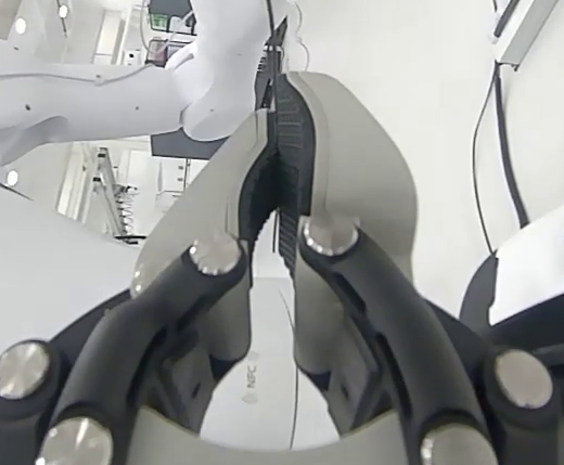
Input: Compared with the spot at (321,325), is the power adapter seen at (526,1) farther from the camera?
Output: Yes
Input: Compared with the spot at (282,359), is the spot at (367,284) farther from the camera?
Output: No
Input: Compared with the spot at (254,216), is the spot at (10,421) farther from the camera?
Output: No
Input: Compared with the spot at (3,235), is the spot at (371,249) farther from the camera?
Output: No
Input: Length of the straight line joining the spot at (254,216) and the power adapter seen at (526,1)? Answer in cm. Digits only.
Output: 149.3
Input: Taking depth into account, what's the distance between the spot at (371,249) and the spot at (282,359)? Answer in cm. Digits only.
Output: 41.8
